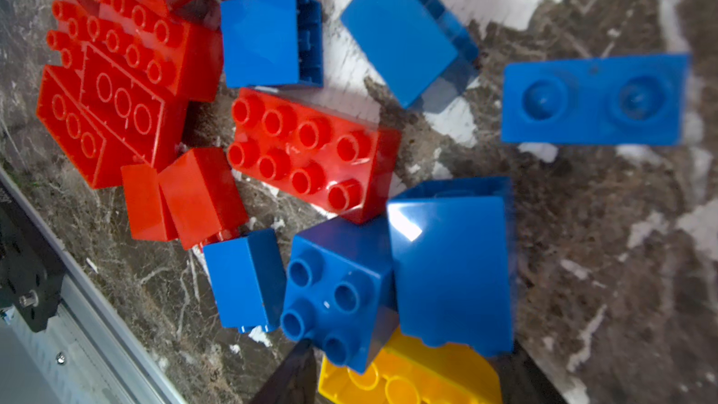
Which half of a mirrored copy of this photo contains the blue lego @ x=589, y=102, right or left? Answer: Left
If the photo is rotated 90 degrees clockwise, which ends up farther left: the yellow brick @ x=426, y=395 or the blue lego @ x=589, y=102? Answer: The yellow brick
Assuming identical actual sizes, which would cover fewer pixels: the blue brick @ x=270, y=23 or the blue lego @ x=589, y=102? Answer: The blue brick
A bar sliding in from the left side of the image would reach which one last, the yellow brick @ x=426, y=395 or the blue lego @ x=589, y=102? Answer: The blue lego
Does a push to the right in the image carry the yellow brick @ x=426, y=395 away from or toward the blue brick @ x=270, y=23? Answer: Away from
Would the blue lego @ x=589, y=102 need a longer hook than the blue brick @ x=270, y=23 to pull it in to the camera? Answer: No
